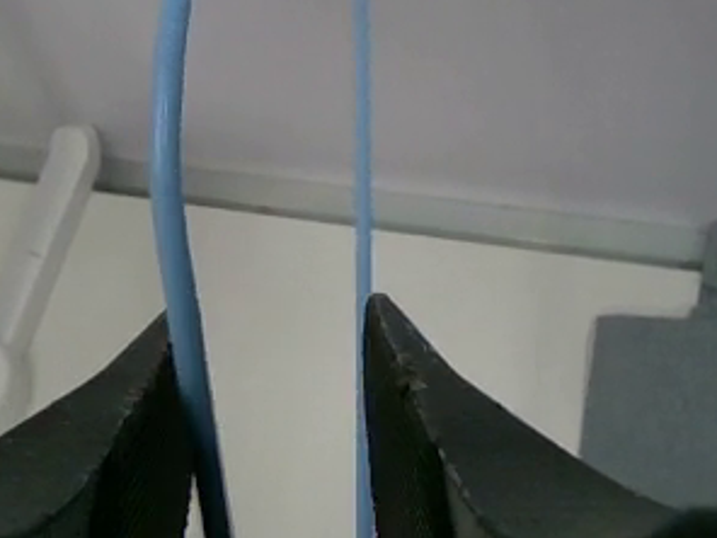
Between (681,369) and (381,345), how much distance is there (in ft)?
1.37

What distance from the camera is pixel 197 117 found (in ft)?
1.92

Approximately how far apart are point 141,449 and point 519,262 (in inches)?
18.81

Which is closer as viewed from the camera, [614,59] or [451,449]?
[451,449]

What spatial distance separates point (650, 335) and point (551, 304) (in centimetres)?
5.5

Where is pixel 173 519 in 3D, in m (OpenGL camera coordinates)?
(-0.021, -0.028, -0.108)

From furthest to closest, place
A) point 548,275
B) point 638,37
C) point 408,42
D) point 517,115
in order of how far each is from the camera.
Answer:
1. point 548,275
2. point 517,115
3. point 408,42
4. point 638,37

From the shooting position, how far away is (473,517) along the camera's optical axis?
0.07 meters

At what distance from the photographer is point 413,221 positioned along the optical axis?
587 mm

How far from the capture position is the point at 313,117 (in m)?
0.56

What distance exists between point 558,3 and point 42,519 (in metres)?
0.41

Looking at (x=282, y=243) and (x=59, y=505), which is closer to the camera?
(x=59, y=505)

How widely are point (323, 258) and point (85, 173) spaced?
17.1cm

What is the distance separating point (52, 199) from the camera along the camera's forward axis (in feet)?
1.97

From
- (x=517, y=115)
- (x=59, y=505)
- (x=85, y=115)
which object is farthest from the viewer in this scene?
(x=85, y=115)

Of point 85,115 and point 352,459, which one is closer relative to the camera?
point 352,459

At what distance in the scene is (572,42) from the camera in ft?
1.48

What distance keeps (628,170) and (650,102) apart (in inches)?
2.45

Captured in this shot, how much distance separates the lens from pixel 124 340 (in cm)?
56.8

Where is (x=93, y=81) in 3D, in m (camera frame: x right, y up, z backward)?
(-0.165, 0.117, -0.574)

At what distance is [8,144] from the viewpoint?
66.8 cm

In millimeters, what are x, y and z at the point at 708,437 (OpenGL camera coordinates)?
(173, -83, -489)

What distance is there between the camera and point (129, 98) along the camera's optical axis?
58.2cm
